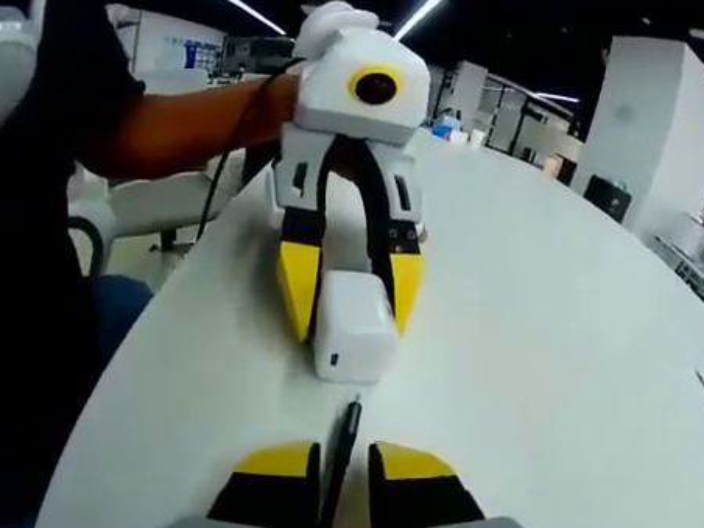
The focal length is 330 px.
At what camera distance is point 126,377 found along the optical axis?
128 mm

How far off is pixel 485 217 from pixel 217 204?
96.0 cm

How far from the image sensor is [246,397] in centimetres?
13.8

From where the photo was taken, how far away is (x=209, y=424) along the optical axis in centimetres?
12.1

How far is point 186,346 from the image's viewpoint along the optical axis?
0.509ft

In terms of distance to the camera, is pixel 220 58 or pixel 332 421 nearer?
pixel 332 421

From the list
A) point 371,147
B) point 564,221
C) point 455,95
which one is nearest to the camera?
point 371,147

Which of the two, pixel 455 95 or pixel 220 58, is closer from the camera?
pixel 220 58

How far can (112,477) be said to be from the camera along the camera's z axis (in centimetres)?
8.4

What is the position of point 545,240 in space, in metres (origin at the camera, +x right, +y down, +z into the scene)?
(0.305, -0.044, 0.451)

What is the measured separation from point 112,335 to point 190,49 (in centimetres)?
643.0

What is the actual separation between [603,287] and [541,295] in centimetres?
17.9

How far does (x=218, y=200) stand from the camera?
113.1 cm

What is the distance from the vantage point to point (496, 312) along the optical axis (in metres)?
0.245

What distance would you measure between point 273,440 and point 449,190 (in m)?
0.508

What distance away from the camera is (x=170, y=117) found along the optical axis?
10.25 inches

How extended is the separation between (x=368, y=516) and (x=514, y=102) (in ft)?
23.931

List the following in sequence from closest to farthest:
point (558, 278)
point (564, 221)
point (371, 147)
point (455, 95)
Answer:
point (371, 147) < point (558, 278) < point (564, 221) < point (455, 95)

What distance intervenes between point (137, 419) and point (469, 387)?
0.176 meters

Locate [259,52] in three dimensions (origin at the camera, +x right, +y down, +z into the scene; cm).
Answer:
(-168.7, -405.7, 506.2)

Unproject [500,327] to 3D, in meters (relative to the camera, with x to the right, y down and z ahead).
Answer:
(0.113, 0.046, 0.227)

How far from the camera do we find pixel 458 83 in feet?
18.920

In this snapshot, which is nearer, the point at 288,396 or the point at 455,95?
the point at 288,396
